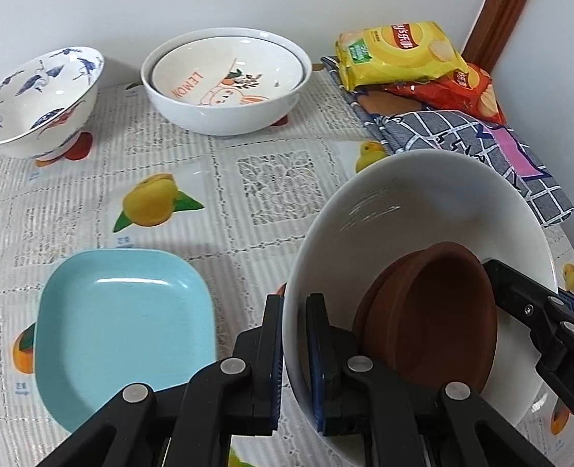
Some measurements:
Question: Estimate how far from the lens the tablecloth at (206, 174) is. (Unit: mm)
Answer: Its depth is about 303 mm.

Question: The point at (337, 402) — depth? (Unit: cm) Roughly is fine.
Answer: It's roughly 7 cm from the lens.

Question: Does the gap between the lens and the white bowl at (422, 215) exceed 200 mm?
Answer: no

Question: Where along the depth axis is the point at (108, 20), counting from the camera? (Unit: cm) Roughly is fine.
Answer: I'd say 30 cm.

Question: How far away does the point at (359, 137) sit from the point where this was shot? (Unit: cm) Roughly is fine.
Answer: Roughly 37 cm.

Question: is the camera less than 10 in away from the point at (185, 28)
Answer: no

